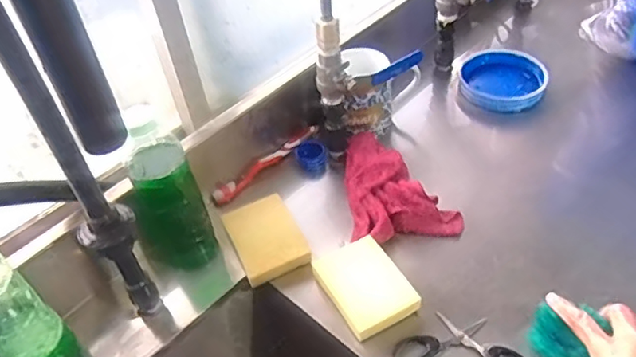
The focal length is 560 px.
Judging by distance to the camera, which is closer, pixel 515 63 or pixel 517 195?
pixel 517 195

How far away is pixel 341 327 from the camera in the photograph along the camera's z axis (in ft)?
1.917

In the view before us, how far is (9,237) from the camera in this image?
0.678 meters

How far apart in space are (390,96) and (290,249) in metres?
0.256

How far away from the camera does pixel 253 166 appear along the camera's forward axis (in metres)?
0.748

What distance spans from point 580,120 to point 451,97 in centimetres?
23.1

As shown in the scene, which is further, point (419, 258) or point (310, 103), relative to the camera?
point (310, 103)

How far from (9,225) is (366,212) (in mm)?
439

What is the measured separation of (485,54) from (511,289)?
38.6cm

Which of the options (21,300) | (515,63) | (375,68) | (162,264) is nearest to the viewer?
(21,300)

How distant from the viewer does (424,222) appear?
64.8cm

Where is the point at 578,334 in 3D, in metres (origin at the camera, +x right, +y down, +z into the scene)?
(0.233, 0.139, 0.503)

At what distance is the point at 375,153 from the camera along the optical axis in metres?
0.707

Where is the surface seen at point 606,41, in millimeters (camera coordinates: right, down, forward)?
(448, -213, 872)

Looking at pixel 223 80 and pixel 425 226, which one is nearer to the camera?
pixel 425 226

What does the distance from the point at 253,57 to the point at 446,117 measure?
1.081 feet

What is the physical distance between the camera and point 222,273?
693mm

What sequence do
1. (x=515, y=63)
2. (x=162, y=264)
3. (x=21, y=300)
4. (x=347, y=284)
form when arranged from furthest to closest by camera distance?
(x=515, y=63) > (x=162, y=264) > (x=347, y=284) > (x=21, y=300)

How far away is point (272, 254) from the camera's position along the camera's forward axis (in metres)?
0.635

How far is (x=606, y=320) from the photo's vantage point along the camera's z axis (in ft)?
1.717

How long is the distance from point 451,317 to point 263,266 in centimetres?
21.0

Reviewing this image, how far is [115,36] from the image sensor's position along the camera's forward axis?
676 millimetres

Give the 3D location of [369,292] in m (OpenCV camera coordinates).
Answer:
(0.054, 0.119, 0.591)
